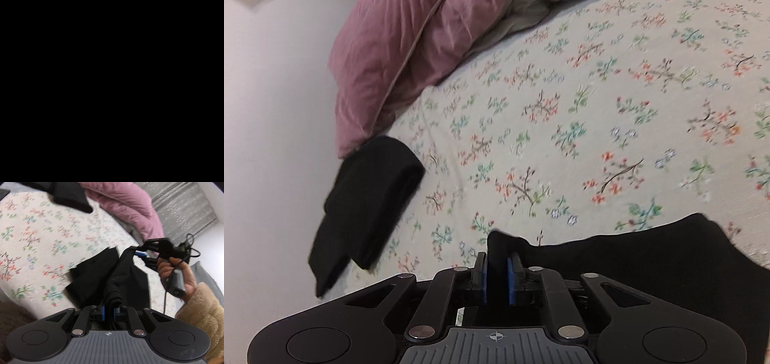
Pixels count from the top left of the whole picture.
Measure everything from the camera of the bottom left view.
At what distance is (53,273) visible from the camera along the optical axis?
19.4cm

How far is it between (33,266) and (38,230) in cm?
11.9

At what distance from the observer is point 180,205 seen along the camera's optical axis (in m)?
1.405

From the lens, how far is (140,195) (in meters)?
0.625

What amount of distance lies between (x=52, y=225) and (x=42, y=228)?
0.141ft

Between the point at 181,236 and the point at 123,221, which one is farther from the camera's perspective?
the point at 181,236

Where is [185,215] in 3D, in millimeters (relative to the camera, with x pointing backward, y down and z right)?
(-1490, -1304, 1669)

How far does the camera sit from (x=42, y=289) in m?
0.161

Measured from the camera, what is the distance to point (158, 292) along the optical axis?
558mm

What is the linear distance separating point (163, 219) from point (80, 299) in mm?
2314

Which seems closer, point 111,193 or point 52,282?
point 52,282

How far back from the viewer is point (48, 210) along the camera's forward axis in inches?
10.74

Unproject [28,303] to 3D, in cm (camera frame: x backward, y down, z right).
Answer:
(-13.0, 4.9, -13.8)

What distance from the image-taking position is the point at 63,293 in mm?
190

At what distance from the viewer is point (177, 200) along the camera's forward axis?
4.444 ft

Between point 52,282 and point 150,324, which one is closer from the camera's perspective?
point 150,324

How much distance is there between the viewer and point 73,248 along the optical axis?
0.892 ft

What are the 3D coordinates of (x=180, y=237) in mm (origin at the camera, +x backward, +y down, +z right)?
(-1816, -845, 1641)

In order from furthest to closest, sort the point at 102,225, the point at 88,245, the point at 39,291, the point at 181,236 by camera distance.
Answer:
1. the point at 181,236
2. the point at 102,225
3. the point at 88,245
4. the point at 39,291

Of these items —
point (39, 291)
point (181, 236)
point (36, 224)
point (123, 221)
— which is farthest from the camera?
point (181, 236)

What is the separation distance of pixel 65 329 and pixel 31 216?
0.338 m

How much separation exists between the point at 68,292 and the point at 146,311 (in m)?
0.164

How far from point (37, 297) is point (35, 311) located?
28 mm
